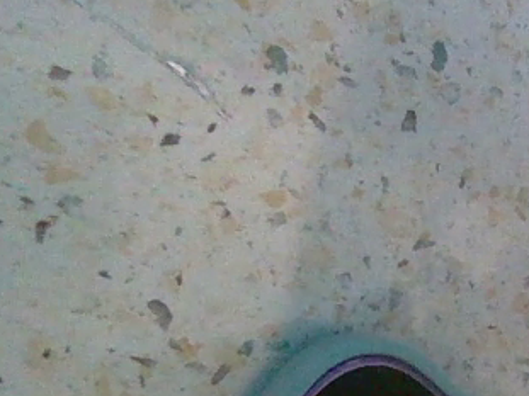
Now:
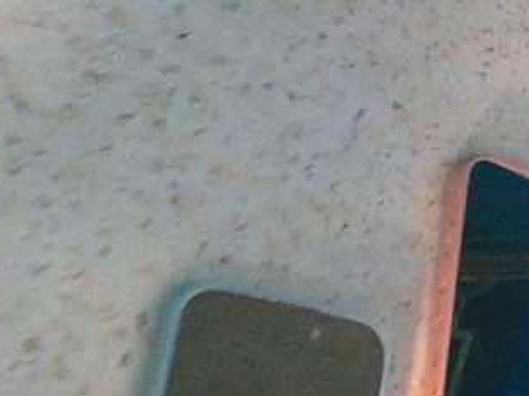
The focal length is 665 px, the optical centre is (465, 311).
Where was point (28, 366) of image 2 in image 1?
[266, 95]
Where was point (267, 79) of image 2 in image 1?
out of view
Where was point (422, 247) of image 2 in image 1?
out of view
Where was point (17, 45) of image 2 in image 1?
out of view
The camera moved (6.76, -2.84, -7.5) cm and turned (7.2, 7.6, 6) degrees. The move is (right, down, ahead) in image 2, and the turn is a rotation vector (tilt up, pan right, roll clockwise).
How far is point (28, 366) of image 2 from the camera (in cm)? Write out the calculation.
Match in image 1: (266, 95)
Lens distortion: too large to triangulate
Estimated depth ≈ 16.3 cm
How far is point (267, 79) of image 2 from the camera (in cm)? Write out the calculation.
Match in image 1: out of view, so can't triangulate
Estimated depth ≈ 21.1 cm
